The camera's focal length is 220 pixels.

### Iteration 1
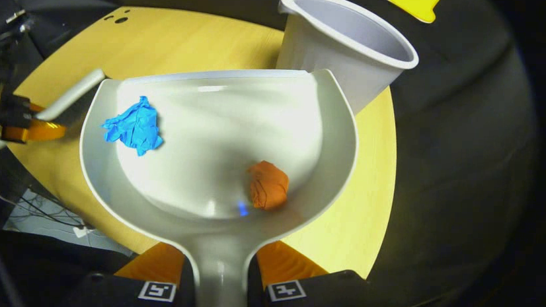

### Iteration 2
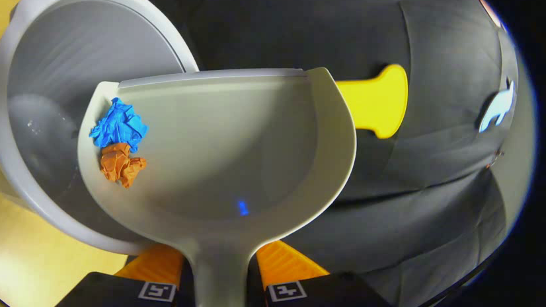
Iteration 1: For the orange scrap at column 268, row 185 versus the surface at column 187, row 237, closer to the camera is the surface at column 187, row 237.
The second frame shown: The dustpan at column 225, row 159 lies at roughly 6.3 in from the camera.
